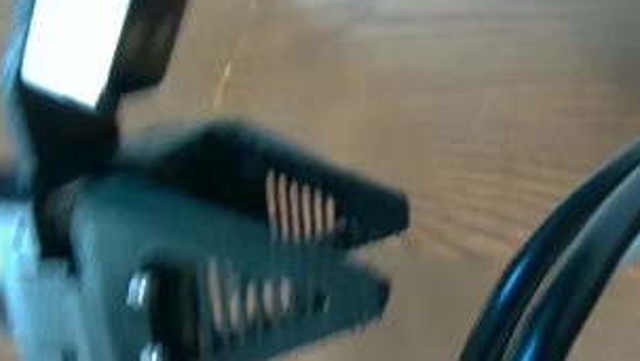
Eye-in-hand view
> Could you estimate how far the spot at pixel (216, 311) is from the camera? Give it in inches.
7.6
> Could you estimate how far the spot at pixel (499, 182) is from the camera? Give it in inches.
19.8
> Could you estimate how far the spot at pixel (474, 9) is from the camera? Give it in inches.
23.8
